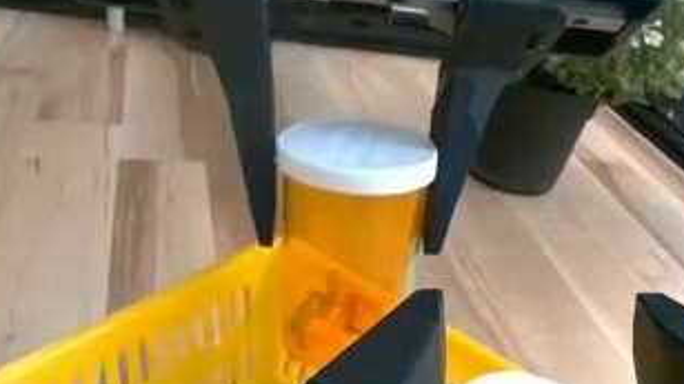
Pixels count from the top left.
A string stretched from the spot at (645,249) to the spot at (234,114) would measure 0.307 meters.
The depth of the spot at (234,114) is 0.209 meters.
The spot at (85,296) is at a depth of 0.317 meters.
The z-distance from the camera to the spot at (141,374) is 0.234 meters.
Between the spot at (645,249) and the spot at (356,271), the greater distance from the camera belongs to the spot at (645,249).
Between the spot at (260,81) and the spot at (662,189), the nearer to the camera turns out to be the spot at (260,81).
Taking depth into account, the spot at (356,271) and the spot at (85,296) are 0.155 meters apart.
The distance from the spot at (141,374) to the spot at (662,189) is 0.402 meters.
